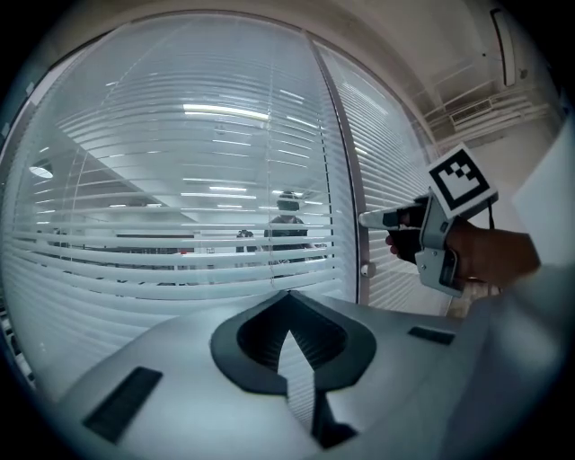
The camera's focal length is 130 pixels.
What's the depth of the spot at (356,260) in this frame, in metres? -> That's 0.230 metres.
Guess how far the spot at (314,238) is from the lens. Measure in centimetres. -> Close to 22.2 centimetres.
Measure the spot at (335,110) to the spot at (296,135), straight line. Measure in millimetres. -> Roughly 154 millimetres.
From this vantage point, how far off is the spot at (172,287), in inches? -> The camera is 5.1 inches from the spot at (172,287).
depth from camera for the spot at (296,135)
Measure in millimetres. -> 223 millimetres, roughly.
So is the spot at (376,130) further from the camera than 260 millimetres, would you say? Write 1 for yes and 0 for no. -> 1
